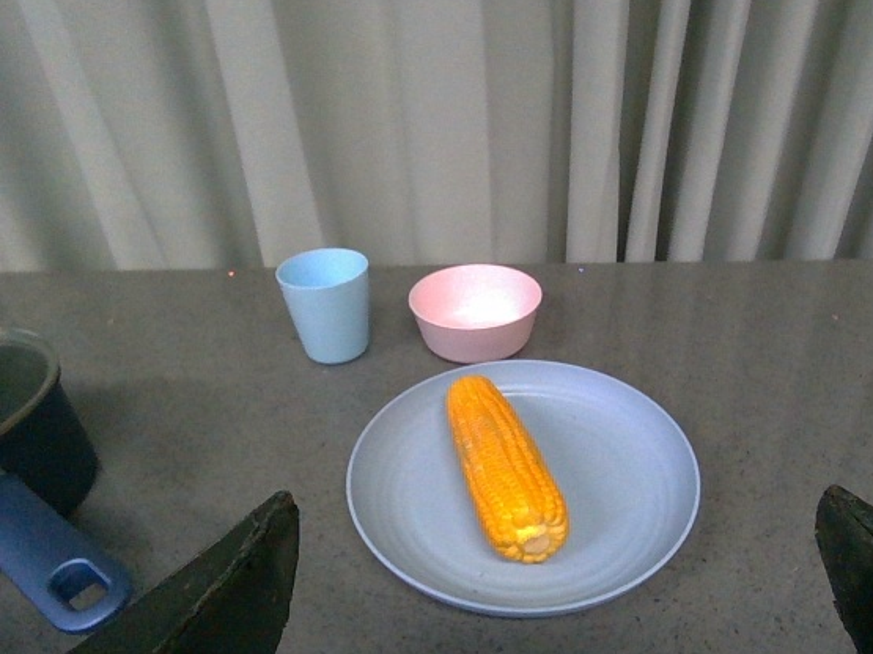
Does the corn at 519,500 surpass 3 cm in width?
yes
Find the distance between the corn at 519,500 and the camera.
350 mm
